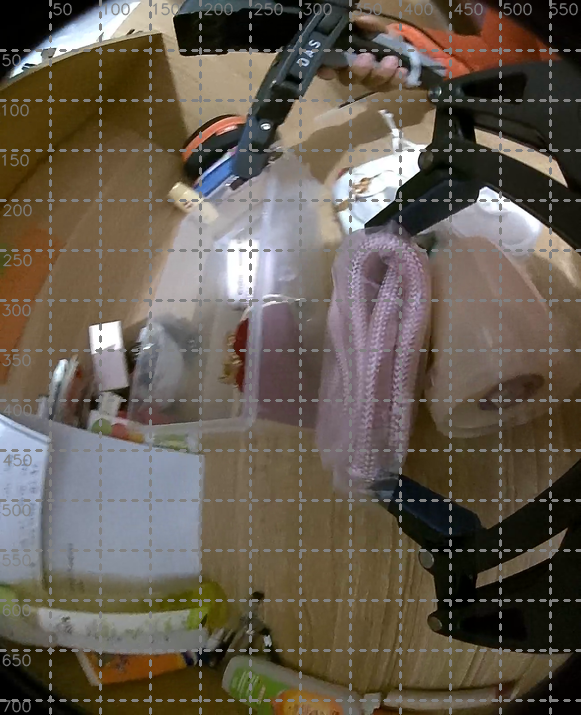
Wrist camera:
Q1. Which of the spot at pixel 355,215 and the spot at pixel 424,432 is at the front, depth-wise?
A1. spot at pixel 424,432

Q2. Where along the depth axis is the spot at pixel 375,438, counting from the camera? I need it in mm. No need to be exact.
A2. 85

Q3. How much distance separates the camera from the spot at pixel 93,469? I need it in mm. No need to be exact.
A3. 154

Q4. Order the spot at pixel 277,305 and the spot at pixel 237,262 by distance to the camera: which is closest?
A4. spot at pixel 277,305

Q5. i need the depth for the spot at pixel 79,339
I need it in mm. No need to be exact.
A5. 264

